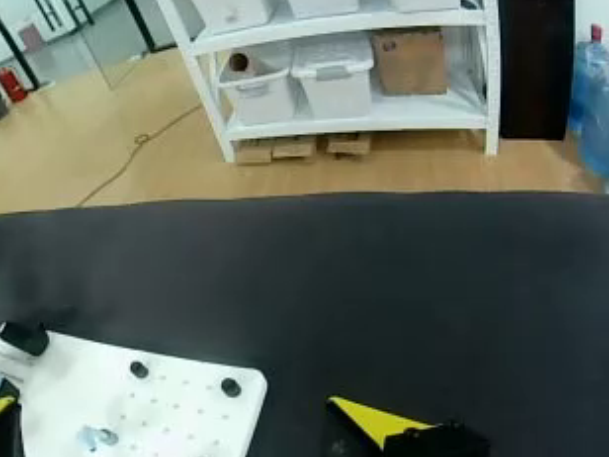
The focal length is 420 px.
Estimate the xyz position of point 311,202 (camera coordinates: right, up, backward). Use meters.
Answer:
(0.007, 0.025, -0.414)

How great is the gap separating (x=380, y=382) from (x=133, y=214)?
33.6cm

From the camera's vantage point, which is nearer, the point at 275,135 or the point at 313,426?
the point at 313,426

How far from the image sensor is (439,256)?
34.0 centimetres

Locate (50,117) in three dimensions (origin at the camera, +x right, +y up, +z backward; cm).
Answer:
(-199.8, 95.7, -286.7)

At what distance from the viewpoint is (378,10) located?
1.280 metres

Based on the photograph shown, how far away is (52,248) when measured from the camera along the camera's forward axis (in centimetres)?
44.3

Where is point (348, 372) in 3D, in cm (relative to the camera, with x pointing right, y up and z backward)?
(3.5, -9.9, -28.1)

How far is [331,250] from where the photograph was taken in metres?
0.365

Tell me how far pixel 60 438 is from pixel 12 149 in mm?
3227

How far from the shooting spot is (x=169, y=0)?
1.310m

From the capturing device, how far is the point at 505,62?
1381 mm

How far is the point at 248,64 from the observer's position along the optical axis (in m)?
1.445

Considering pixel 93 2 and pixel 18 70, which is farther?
pixel 18 70

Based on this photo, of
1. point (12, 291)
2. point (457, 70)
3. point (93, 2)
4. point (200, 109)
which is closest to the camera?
point (12, 291)

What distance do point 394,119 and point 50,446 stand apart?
153.7 centimetres

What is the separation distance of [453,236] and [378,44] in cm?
136.6

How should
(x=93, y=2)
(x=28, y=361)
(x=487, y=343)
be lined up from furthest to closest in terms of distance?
(x=93, y=2)
(x=28, y=361)
(x=487, y=343)

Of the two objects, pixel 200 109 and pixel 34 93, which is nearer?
pixel 200 109

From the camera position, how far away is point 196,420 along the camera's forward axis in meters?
0.264

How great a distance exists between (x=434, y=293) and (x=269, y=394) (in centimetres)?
14.6

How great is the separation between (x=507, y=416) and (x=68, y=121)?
320.3cm

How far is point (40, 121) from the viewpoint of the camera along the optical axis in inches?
113.02
